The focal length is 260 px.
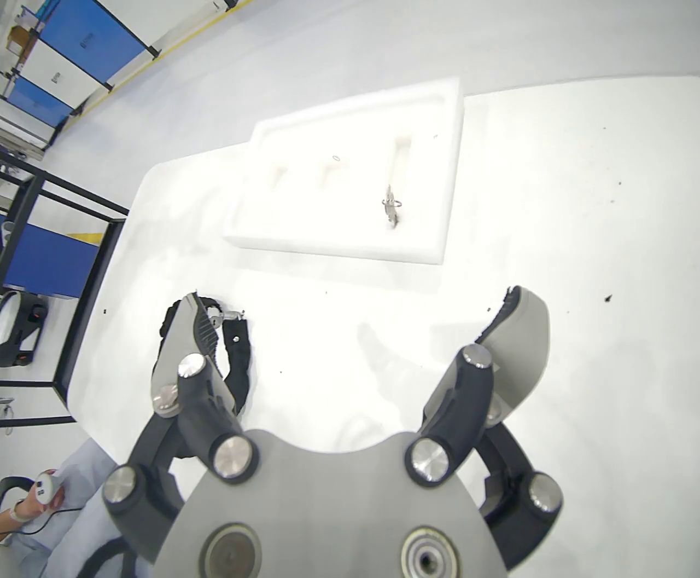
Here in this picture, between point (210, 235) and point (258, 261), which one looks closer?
point (258, 261)

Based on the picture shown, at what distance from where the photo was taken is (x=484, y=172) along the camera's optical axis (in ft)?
0.916

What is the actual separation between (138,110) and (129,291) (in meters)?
2.867

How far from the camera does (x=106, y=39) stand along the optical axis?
2.422m

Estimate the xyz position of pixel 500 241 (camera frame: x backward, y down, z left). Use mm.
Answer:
(-254, -37, -159)

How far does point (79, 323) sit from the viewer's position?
999 millimetres

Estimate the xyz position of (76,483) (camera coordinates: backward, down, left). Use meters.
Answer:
(-0.565, 0.505, 0.648)

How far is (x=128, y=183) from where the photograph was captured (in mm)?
1955

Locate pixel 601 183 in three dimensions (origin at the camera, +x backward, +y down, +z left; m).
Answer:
(-0.225, -0.089, -0.247)

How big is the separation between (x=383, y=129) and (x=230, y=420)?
340 millimetres

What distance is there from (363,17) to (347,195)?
1.688 meters

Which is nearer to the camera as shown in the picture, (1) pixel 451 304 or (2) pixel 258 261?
(1) pixel 451 304

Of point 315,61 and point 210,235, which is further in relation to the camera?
point 315,61

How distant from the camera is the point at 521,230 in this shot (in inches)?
9.76

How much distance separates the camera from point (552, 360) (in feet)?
0.686

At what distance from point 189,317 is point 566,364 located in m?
0.274

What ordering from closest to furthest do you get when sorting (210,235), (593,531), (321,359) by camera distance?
(593,531), (321,359), (210,235)

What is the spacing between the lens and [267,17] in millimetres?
1797

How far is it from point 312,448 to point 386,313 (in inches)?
6.60

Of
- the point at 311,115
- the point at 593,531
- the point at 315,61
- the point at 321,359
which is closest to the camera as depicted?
the point at 593,531

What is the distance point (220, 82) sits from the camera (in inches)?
70.06

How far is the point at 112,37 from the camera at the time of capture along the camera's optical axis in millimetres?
2407

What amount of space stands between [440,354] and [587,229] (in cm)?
17.8
